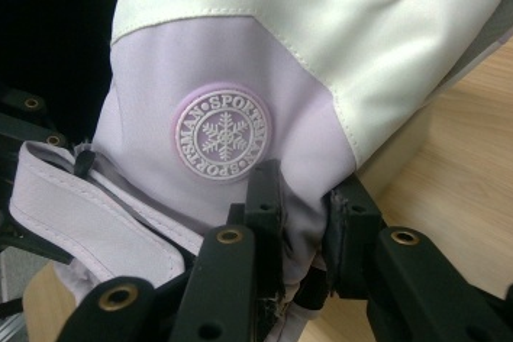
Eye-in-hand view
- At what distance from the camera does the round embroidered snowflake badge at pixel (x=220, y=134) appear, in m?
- ~0.083 m.
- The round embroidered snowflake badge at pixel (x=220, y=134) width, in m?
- ~0.026 m.
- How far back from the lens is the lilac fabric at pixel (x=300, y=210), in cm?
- ~8.6 cm.
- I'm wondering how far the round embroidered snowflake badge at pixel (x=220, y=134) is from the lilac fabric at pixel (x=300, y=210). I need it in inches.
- ~1.2 in.
